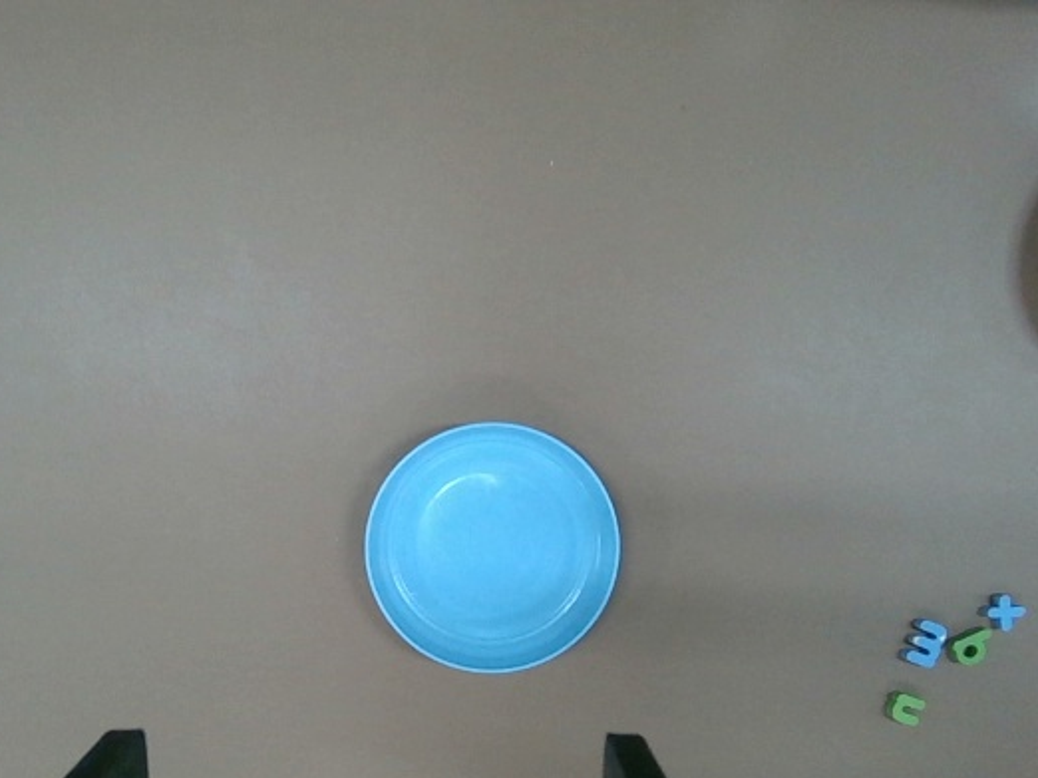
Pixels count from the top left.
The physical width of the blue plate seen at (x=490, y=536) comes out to 198 mm.
